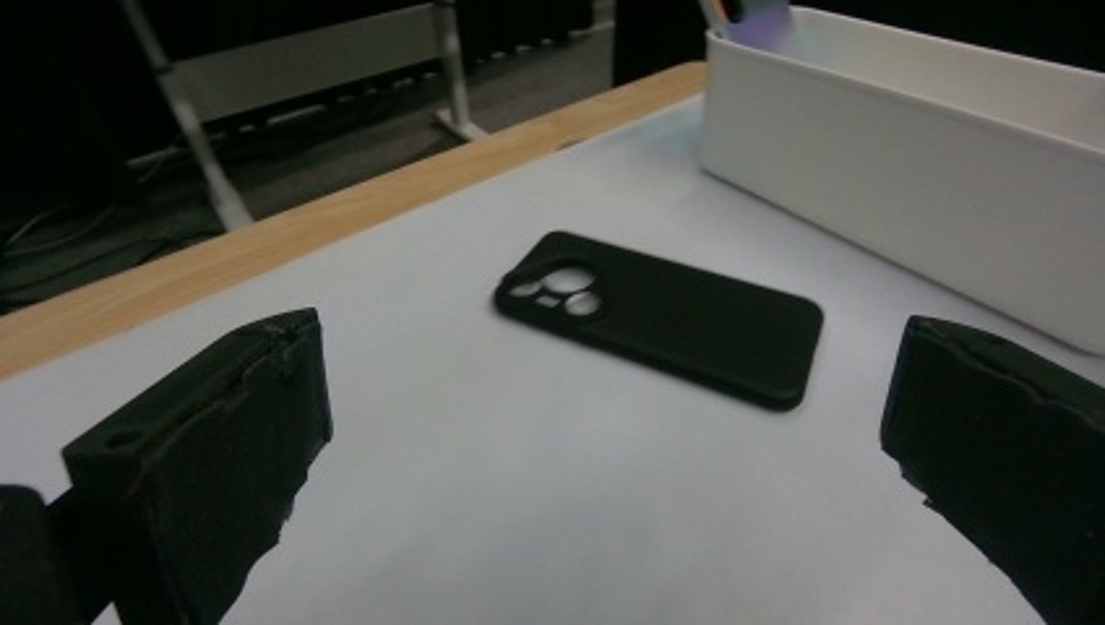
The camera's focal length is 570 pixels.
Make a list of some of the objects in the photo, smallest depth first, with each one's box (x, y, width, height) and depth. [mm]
- white plastic bin: [701, 3, 404, 351], 269 mm
- black phone case: [495, 232, 329, 179], 282 mm
- white metal stand: [120, 0, 367, 229], 1461 mm

